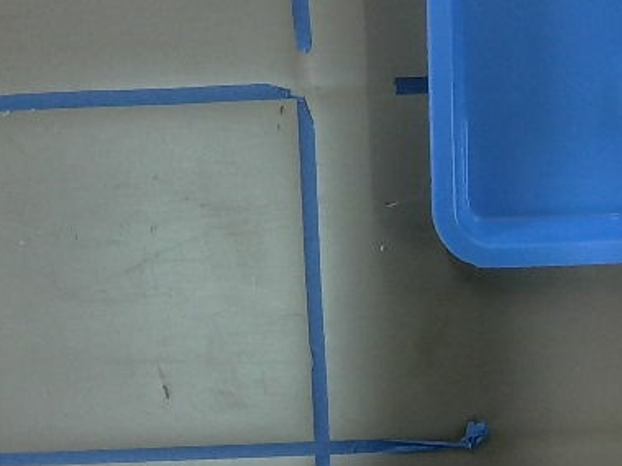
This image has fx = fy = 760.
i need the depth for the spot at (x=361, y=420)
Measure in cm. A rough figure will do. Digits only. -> 51
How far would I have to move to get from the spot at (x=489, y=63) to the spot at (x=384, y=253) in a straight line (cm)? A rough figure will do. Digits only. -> 14
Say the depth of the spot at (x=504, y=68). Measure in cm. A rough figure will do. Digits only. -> 46
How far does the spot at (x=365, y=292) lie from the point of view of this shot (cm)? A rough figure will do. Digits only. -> 50
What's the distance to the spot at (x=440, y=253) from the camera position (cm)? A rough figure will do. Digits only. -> 49
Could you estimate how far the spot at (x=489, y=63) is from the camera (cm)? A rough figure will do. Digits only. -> 45
